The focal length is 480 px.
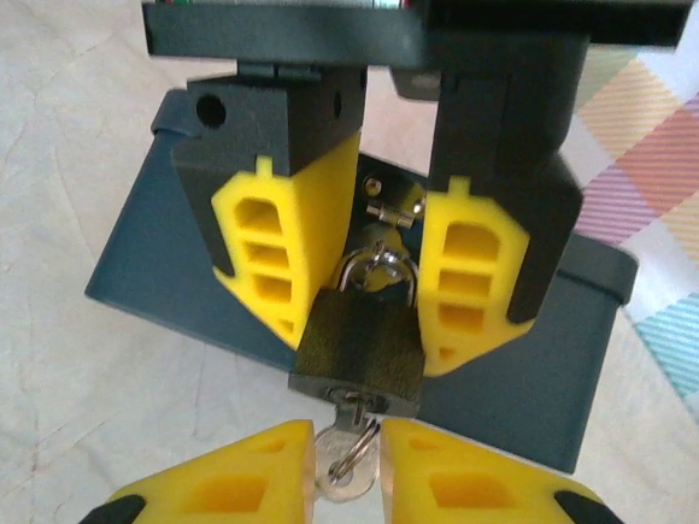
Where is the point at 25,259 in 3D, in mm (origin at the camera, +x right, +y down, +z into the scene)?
(-168, -1, 241)

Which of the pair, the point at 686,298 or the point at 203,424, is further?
the point at 686,298

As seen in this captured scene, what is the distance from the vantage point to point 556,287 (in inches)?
5.98

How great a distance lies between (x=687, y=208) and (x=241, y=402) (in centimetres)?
50.4

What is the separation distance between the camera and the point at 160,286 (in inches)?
5.75

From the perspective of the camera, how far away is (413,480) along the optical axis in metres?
0.067

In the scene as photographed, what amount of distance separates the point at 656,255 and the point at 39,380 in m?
0.578

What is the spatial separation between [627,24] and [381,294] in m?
0.083

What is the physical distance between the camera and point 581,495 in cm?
6.3

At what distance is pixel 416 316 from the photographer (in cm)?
11.9

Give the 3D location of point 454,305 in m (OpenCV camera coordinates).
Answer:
(0.024, 0.010, 0.109)

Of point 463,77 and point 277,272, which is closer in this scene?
point 463,77

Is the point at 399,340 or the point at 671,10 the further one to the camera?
the point at 399,340

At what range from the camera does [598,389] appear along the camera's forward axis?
0.421 metres

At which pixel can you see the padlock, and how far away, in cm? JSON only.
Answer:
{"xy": [358, 351], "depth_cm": 11.4}

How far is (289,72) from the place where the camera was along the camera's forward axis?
0.283 feet

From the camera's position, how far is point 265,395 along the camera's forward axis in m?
0.263
